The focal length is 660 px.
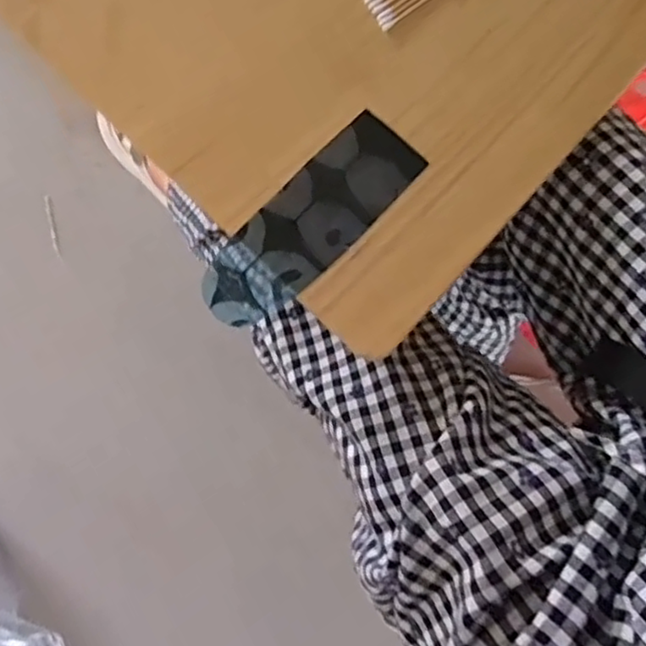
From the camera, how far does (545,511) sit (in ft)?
1.36

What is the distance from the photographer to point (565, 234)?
1.679 ft

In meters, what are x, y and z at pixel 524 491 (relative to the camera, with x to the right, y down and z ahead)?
(0.118, 0.096, 0.416)

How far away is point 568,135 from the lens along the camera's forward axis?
0.46 metres

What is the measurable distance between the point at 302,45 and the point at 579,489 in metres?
0.35

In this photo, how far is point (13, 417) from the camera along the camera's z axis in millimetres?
991

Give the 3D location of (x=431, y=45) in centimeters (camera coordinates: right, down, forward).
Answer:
(8.1, -21.1, 47.7)

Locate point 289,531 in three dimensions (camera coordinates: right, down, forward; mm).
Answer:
(-58, 328, 1126)

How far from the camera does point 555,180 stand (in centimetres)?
50.3

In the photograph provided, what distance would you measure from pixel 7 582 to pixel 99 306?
40.7 cm

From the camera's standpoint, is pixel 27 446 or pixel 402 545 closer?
pixel 402 545

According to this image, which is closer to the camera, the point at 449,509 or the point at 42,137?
the point at 449,509

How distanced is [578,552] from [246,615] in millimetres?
785

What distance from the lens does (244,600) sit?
1.07 meters

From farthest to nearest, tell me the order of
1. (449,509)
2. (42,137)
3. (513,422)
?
(42,137)
(513,422)
(449,509)

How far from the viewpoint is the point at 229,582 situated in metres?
1.07

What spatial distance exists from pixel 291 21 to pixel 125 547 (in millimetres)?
837

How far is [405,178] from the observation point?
455 millimetres

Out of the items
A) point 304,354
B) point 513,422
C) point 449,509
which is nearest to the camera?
point 449,509

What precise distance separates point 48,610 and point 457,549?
0.75 metres

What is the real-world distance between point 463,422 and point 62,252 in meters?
0.78

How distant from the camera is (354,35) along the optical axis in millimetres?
468

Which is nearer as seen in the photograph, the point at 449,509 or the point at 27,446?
the point at 449,509
